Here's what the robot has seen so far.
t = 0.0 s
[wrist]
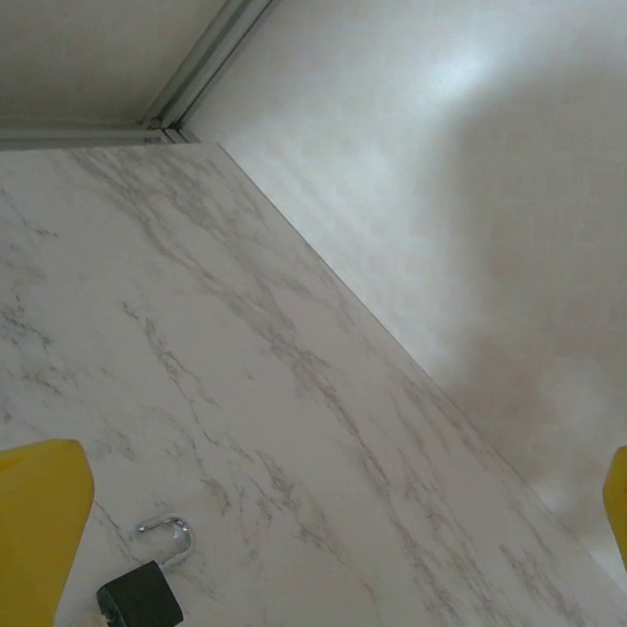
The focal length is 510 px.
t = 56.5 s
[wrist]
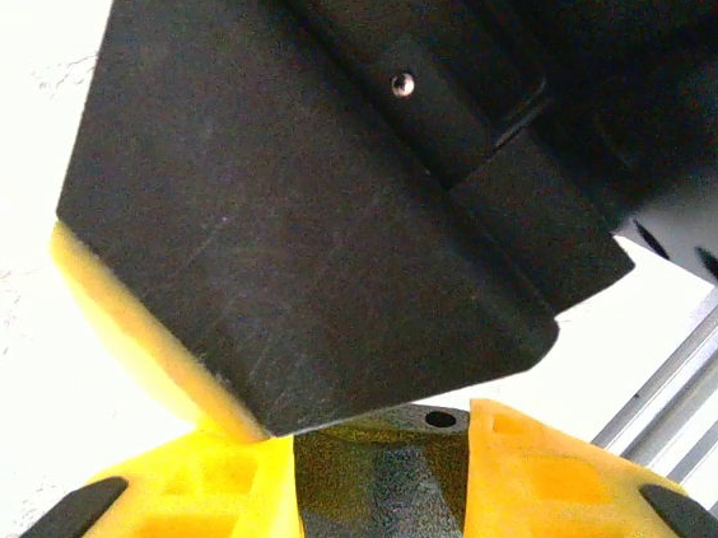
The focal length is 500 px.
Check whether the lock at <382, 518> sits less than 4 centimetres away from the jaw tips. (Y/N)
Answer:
Y
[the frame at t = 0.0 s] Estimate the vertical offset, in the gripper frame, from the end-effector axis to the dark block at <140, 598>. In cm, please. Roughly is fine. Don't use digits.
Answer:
Down: sixteen centimetres
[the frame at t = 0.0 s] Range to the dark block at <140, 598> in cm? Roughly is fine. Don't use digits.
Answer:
Twenty-three centimetres
